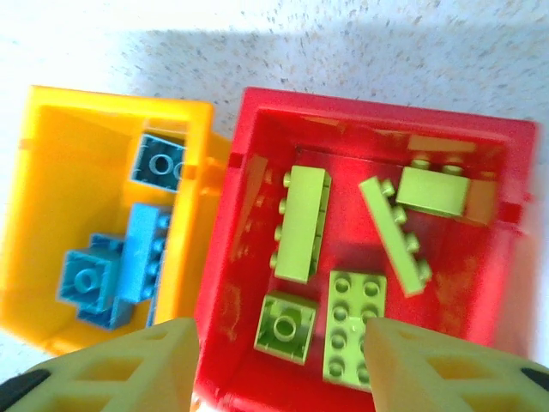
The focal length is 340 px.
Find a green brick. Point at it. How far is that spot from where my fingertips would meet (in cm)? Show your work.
Where the fingertips would meet: pixel (280, 334), depth ≈ 9.3 cm
Green brick: pixel (401, 246), depth ≈ 17.3 cm
Ahead = object depth − fingertip depth = 17.3 − 9.3 = 8.0 cm
Right of the fingertips ≈ 6.3 cm
Down from the fingertips ≈ -1.5 cm
Distance = √(ahead² + right² + down²) = √(8.0² + 6.3² + (-1.5)²) = 10.3 cm
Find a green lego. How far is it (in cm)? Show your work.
Position in the image: (357, 295)
Edges: (348, 386), (359, 273)
Size in pixels = √((359 − 348)² + (386 − 273)²) = 114 px
True size ≈ 6.4 cm
Distance from the camera = focal length × true size / size in pixels = 340 × 6.4 / 114 = 19.1 cm
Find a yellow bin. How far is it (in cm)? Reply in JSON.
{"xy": [75, 192], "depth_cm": 22.1}
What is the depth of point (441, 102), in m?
0.203
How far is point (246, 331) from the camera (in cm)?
19.9
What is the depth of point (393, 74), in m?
0.211
